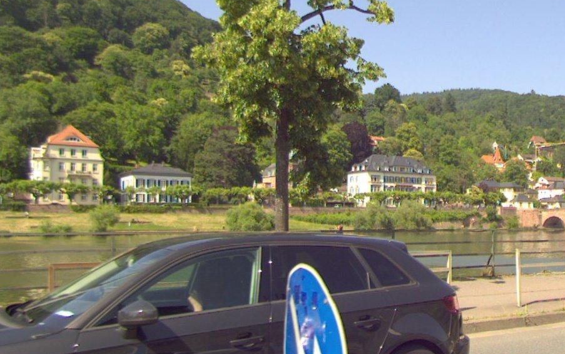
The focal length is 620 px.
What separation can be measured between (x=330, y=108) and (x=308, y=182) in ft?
4.63

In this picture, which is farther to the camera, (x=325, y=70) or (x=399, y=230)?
(x=399, y=230)

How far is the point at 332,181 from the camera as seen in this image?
11.3 meters

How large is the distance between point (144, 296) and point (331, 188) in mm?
7804

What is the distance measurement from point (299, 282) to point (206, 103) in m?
9.51

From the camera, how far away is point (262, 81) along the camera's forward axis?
38.9 feet

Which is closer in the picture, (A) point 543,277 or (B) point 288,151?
(B) point 288,151

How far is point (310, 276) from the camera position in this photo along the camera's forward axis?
211 cm

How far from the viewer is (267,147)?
34.5ft

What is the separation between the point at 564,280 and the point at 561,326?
4.60 m

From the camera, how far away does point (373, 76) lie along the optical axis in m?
10.8

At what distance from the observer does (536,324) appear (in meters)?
8.72

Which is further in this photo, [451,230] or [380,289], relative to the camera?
[451,230]

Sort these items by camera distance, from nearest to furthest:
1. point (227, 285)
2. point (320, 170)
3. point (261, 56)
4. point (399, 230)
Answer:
point (227, 285), point (261, 56), point (320, 170), point (399, 230)

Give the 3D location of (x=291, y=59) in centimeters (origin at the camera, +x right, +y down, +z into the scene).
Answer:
(16, -175, 975)

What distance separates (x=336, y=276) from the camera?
6.78ft

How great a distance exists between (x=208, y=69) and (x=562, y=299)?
25.2ft

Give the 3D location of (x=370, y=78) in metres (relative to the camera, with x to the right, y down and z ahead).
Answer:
(1.53, -1.65, 10.76)

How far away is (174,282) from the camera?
3781mm

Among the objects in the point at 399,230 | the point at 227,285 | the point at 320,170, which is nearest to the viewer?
the point at 227,285

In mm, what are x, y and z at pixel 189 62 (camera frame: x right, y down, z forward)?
(-1596, -1935, 11490)

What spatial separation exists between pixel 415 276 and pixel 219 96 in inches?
293

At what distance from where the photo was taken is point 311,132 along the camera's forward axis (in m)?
10.3
